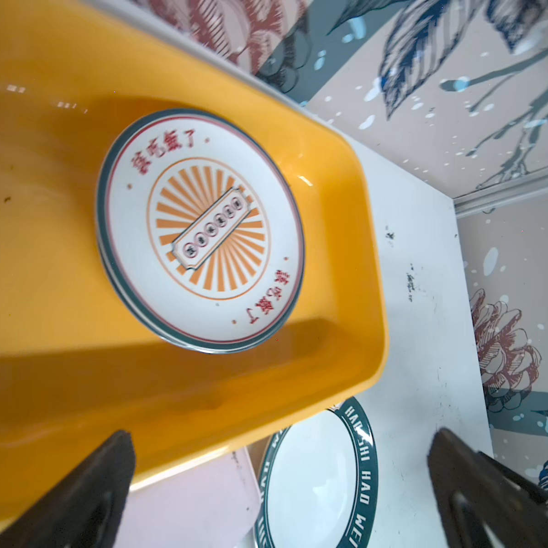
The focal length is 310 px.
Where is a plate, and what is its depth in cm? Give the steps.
Pixel: (198, 218)
Opposite edges: (190, 109), (210, 352)
Apparent size = sqrt((210 - 190)^2 + (352 - 109)^2) = 244 px
Real size ≈ 17.6 cm
Depth = focal length * real size / apparent size = 310 * 17.6 / 244 = 22.4 cm
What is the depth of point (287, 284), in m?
0.29
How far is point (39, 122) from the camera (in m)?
0.21
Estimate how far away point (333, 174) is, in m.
0.36
